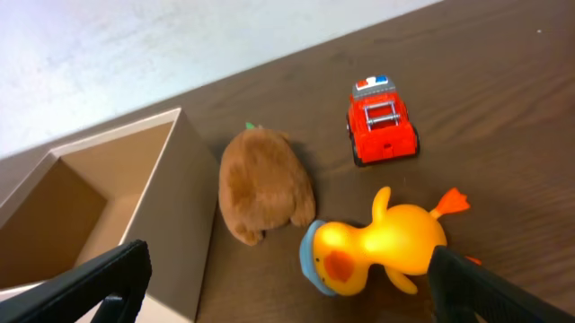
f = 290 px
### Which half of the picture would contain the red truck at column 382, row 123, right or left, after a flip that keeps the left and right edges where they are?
right

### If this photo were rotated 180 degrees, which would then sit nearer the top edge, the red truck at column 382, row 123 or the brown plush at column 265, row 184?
the brown plush

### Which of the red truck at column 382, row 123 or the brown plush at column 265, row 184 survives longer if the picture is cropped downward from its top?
the brown plush

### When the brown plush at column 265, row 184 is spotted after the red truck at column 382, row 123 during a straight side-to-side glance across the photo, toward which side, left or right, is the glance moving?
left

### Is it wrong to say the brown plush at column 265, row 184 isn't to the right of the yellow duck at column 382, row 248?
no

